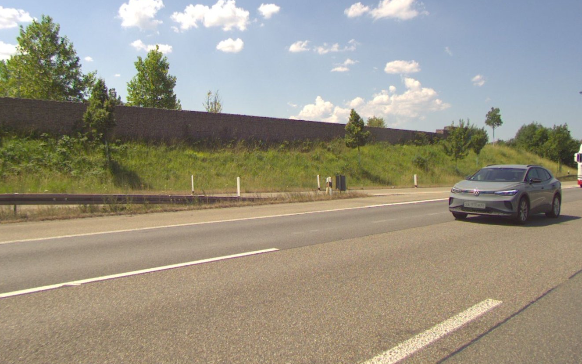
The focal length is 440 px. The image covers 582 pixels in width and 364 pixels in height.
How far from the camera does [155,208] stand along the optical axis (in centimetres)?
1386

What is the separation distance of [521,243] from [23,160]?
24.4 m

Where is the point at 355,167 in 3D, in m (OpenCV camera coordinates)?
(5.52, -1.20, 39.21)

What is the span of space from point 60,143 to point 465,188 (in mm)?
23225

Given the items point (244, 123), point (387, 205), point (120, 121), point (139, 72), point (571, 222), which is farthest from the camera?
point (139, 72)

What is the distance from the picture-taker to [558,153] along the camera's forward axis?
81.8 meters

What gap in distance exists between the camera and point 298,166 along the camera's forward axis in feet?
118

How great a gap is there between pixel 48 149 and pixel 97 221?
56.8 ft

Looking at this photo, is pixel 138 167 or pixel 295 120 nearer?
pixel 138 167

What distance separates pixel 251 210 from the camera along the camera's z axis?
586 inches

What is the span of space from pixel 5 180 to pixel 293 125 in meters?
24.5

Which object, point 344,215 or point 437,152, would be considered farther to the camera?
point 437,152

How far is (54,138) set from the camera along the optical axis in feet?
84.8

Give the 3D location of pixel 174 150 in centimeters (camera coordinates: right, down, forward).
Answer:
(-829, -212, 3019)

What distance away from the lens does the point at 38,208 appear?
459 inches

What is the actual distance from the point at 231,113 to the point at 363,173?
1272 centimetres

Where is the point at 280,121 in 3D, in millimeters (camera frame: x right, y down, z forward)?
(-1026, -5170, 38837)

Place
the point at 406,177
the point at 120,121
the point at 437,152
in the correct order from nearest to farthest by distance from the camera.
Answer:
the point at 120,121 < the point at 406,177 < the point at 437,152

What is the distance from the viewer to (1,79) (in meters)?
45.2

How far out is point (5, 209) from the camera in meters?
13.0

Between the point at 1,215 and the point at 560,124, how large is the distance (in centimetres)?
7275

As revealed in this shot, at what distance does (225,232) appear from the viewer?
31.7 ft

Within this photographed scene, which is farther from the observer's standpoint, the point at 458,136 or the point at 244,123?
the point at 458,136
